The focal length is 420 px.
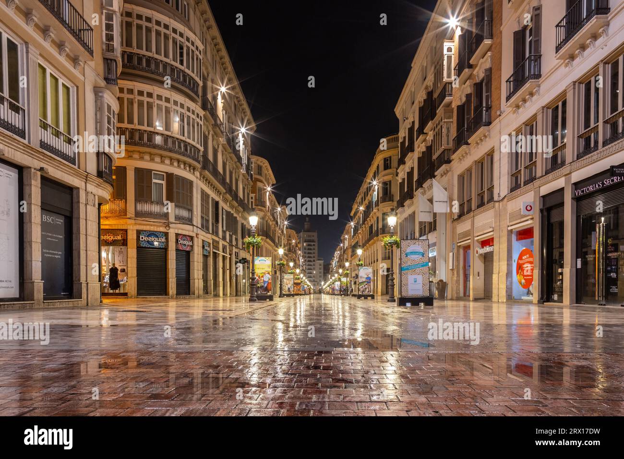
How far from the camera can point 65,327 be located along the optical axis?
8.36 metres

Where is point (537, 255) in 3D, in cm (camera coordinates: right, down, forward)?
(973, 111, 1823)

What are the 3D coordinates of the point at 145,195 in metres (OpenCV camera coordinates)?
(-10.19, -2.07, 25.88)

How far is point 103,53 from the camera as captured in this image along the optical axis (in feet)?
65.4

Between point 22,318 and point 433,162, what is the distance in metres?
29.9

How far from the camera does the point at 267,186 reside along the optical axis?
7375 cm

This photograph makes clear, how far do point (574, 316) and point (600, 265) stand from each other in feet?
16.2

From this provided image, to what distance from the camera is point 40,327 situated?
816cm

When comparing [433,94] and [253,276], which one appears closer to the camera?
[253,276]

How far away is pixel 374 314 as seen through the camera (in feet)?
44.4

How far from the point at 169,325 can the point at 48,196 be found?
32.4 ft

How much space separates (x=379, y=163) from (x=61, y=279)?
49149 mm

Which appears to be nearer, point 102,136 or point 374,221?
point 102,136

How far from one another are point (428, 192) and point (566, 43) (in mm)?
20121

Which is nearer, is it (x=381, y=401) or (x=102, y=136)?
(x=381, y=401)

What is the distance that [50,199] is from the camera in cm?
1549

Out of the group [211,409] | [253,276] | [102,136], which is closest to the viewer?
[211,409]

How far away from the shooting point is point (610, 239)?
14.1m

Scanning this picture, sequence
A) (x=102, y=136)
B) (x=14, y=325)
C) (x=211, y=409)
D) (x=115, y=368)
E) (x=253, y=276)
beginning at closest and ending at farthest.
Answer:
(x=211, y=409) → (x=115, y=368) → (x=14, y=325) → (x=102, y=136) → (x=253, y=276)

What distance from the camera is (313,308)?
18078mm

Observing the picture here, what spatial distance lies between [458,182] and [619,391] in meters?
26.9

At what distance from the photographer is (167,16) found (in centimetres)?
2653
